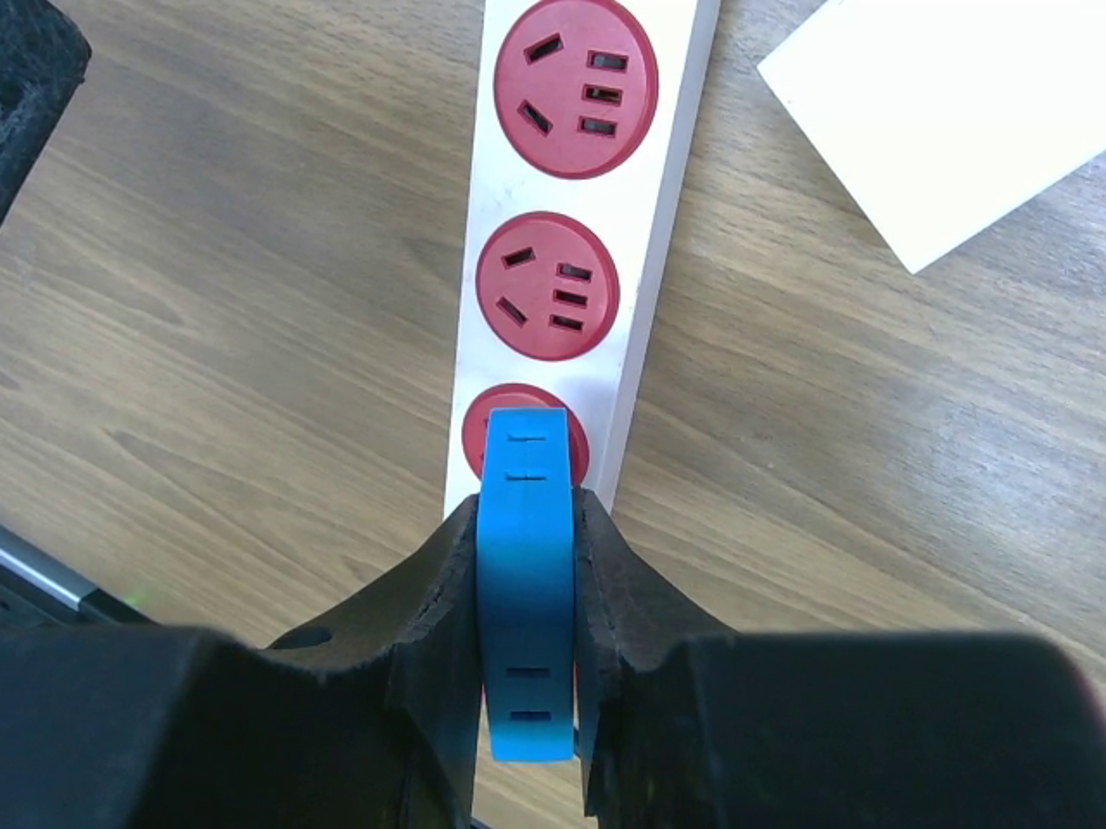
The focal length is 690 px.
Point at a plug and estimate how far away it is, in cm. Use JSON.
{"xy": [526, 588], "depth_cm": 11.2}
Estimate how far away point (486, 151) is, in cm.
15.8
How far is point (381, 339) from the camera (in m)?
0.23
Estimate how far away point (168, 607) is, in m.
0.33
